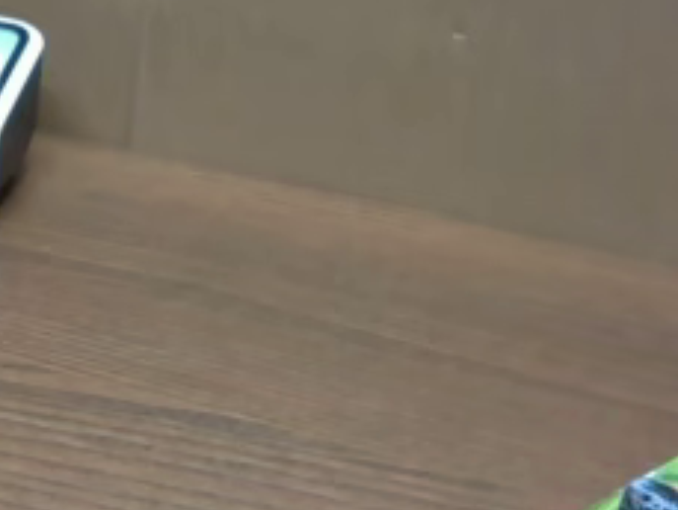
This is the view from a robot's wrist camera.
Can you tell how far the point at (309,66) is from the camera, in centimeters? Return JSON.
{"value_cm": 59.9}
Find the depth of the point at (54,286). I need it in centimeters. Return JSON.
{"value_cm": 47.1}
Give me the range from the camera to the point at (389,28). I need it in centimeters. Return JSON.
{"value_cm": 58.4}
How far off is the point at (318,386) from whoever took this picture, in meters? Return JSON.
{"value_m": 0.446}
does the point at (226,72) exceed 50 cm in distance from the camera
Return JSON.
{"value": true}
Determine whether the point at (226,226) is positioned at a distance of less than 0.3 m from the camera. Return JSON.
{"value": false}
